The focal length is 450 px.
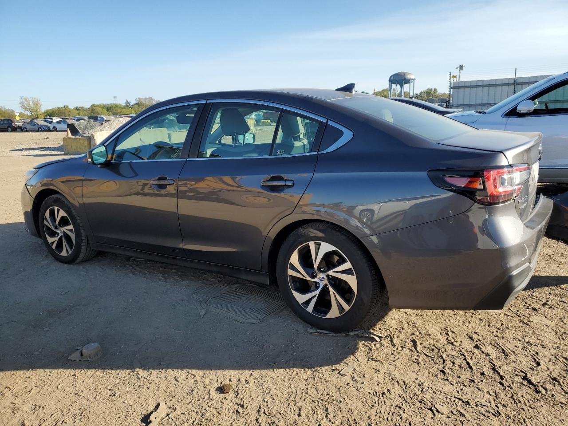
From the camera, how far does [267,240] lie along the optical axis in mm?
3316

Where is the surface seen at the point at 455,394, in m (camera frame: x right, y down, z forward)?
(0.95, 1.01, 2.51)

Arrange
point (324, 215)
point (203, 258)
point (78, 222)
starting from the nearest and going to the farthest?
point (324, 215) → point (203, 258) → point (78, 222)

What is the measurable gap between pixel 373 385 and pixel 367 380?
0.21 ft

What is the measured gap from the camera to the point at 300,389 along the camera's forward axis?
8.62 feet

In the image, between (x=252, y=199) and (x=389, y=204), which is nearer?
(x=389, y=204)

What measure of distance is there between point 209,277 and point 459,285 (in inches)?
94.1

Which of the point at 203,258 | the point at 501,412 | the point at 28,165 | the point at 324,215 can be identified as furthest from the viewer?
the point at 28,165

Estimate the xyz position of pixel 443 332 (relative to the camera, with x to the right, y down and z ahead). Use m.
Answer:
(1.12, 0.84, 3.19)

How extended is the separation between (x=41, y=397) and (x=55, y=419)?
0.85ft

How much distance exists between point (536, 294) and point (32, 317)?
4.09m

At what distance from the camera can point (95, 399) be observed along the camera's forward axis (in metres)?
2.62

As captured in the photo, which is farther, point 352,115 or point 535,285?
point 535,285

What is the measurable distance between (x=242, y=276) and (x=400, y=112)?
178cm

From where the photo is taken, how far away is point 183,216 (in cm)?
371

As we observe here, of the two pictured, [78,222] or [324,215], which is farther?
[78,222]

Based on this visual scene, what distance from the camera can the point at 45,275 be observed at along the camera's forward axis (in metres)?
4.46

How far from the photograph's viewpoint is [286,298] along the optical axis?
334cm

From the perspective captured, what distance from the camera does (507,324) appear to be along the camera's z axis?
3.26 meters

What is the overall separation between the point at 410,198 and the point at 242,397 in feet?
4.96

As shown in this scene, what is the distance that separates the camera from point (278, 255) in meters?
3.35

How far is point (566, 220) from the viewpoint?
11.9 feet

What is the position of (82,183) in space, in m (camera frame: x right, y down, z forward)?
(-1.96, -0.29, 4.41)
